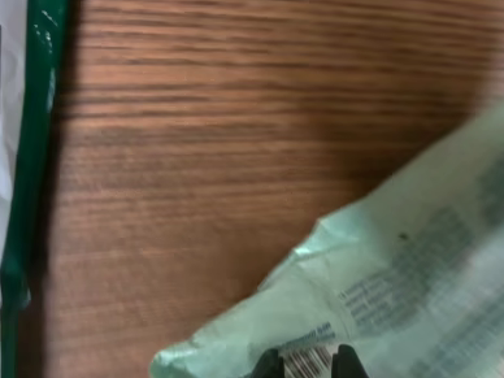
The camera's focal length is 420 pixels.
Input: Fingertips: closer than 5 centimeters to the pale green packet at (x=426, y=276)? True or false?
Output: True.
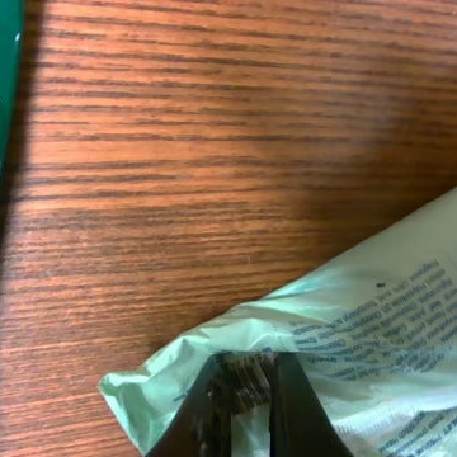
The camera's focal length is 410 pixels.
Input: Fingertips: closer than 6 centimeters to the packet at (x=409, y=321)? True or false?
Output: True.
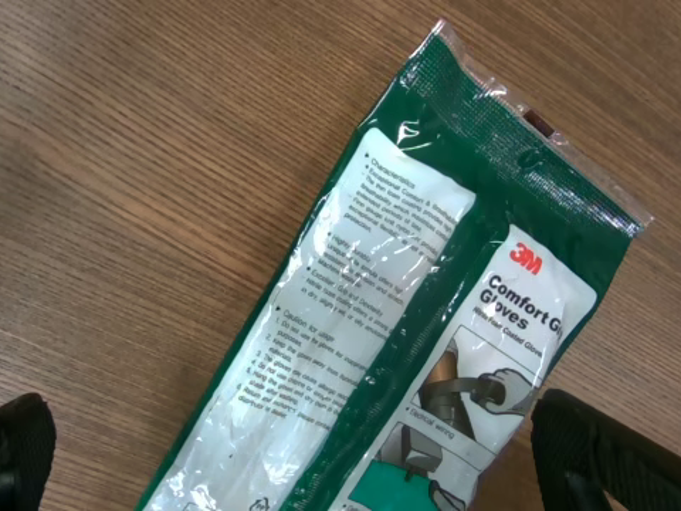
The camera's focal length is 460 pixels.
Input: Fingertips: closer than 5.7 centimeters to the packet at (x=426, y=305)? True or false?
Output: False.
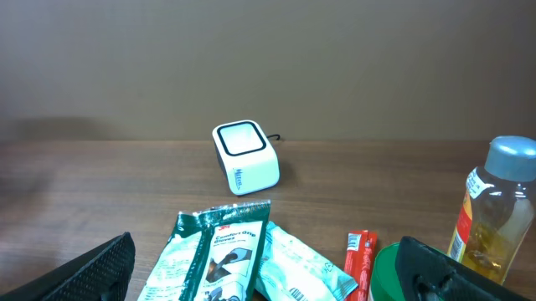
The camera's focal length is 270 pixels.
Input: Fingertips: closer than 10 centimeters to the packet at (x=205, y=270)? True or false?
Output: False.
